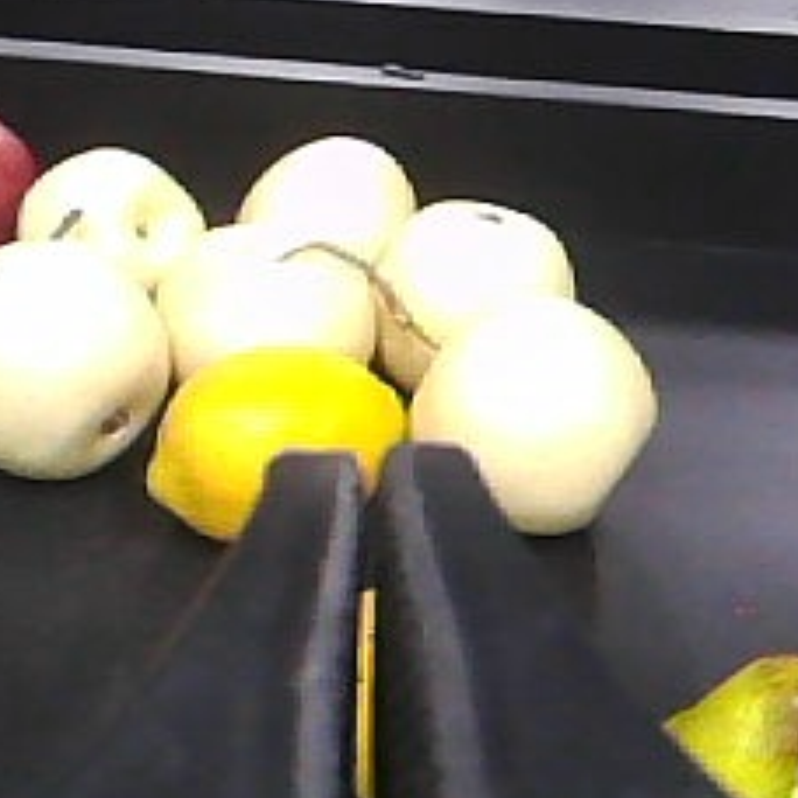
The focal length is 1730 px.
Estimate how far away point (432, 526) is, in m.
0.103
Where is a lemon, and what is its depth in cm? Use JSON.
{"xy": [271, 400], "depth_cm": 57.5}
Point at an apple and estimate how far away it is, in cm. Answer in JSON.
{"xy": [43, 341], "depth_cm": 59.1}
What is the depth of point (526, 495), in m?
0.577
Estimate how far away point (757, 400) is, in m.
0.702
